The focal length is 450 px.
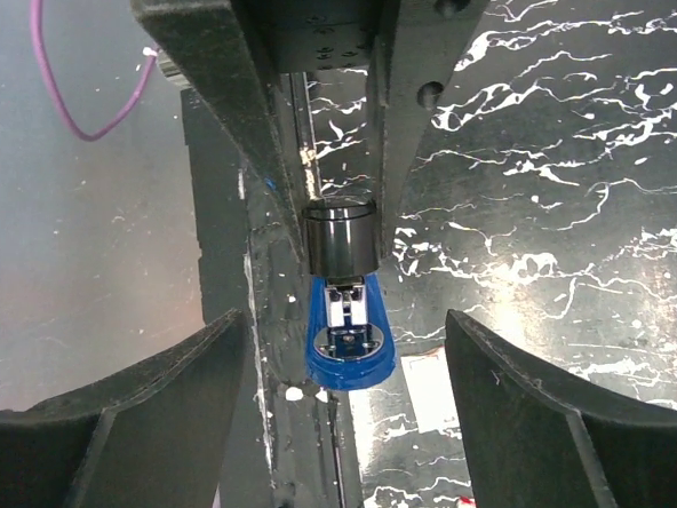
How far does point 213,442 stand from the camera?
0.111 meters

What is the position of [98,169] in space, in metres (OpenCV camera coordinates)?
(-0.269, -0.094, 0.508)

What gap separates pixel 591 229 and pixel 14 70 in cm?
67.1

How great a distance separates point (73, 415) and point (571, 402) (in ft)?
0.250

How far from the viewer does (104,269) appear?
1.609 ft

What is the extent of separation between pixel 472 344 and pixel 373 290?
2.47 inches

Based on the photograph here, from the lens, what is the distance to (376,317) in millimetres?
177

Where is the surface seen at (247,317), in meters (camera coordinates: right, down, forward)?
(-0.090, 0.063, 0.446)

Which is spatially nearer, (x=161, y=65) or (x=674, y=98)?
(x=674, y=98)

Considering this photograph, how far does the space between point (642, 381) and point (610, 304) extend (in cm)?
6.8

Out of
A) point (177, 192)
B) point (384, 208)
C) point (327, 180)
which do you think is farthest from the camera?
point (177, 192)

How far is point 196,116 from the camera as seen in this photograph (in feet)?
1.604

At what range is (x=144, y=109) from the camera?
505 mm

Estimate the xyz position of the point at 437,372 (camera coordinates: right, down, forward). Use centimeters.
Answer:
(8.7, 10.4, 39.0)

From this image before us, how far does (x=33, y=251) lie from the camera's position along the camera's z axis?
51.5 centimetres

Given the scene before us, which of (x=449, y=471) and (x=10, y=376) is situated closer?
(x=449, y=471)

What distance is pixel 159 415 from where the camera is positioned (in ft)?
0.264

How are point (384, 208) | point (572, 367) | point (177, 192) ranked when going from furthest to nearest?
1. point (177, 192)
2. point (572, 367)
3. point (384, 208)

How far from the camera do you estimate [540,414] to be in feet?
0.241

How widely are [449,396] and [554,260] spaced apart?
5.97 inches

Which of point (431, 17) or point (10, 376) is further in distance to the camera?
point (10, 376)

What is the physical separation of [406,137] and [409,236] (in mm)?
284

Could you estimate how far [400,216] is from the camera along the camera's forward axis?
0.427 meters
